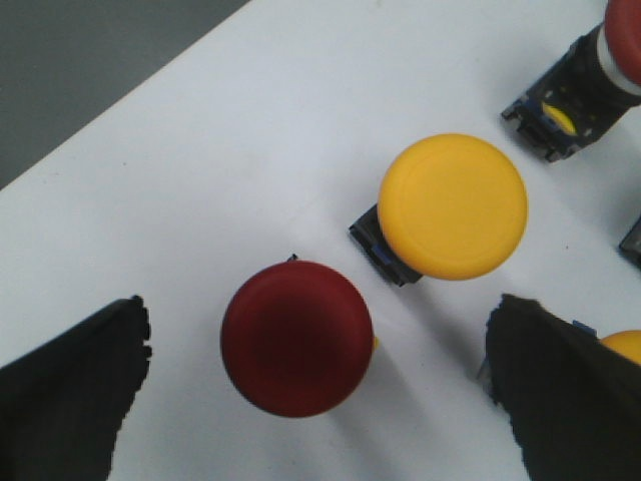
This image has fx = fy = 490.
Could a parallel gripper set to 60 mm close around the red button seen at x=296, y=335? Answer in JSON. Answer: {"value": true}
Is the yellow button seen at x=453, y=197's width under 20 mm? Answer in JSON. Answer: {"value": false}
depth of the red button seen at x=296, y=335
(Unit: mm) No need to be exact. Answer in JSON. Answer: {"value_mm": 122}
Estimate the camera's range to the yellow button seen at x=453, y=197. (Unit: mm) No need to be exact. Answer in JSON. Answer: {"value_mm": 126}
